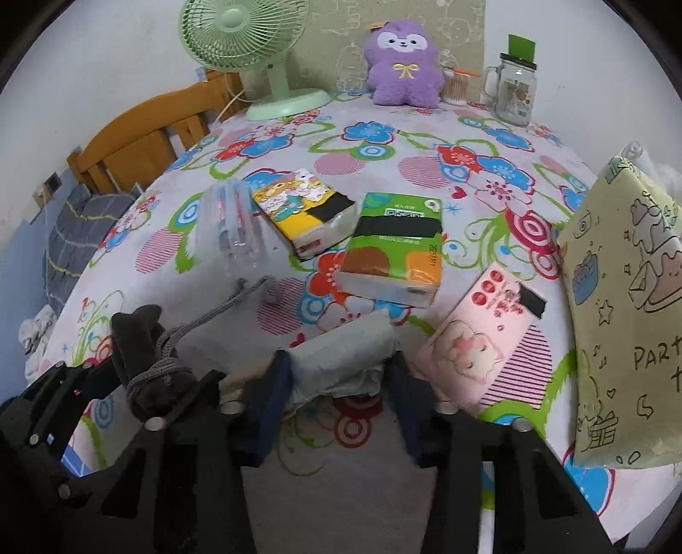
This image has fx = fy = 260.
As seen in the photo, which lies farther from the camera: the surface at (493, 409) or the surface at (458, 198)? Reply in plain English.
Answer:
The surface at (458, 198) is deeper.
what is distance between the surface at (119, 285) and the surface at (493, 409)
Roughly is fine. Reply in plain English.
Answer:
About 305 mm apart.
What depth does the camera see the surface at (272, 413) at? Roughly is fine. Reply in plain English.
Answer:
Close to 82 mm.
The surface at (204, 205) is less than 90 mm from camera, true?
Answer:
no
